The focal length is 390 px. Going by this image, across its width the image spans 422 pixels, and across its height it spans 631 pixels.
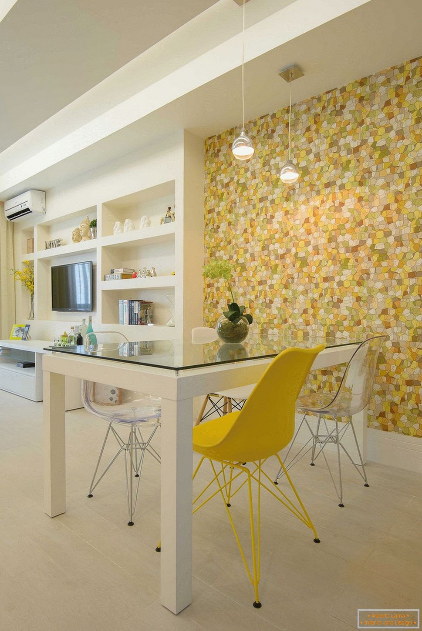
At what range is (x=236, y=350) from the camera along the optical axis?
1837mm

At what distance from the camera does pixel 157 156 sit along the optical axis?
391 centimetres

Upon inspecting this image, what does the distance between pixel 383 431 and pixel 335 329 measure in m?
0.78

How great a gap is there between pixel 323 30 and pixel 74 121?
2.71 metres

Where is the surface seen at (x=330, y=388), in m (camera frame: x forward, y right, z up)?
(3.01, 0.92, -0.57)

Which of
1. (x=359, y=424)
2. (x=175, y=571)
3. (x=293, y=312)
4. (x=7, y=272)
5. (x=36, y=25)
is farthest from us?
(x=7, y=272)

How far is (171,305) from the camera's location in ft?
13.6

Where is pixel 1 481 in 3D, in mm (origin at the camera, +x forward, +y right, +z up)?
(2330, -1244, -988)

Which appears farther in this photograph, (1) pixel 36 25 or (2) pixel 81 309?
(2) pixel 81 309

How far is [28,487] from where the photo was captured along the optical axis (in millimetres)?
2238

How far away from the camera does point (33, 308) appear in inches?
239

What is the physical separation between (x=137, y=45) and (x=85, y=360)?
1981mm

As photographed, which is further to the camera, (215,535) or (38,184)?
(38,184)

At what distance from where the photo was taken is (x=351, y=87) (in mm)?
2867

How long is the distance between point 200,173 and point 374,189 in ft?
5.60

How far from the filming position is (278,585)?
1424mm

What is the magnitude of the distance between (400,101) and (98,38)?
1985 mm

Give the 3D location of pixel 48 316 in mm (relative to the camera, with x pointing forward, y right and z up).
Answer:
(5988, -2478, -13)

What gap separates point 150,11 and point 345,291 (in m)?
2.14

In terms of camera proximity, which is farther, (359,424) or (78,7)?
(359,424)

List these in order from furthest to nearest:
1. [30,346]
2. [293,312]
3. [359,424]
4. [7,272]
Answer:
[7,272] > [30,346] > [293,312] > [359,424]

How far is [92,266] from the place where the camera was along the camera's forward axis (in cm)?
500

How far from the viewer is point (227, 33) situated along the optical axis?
2.76 metres
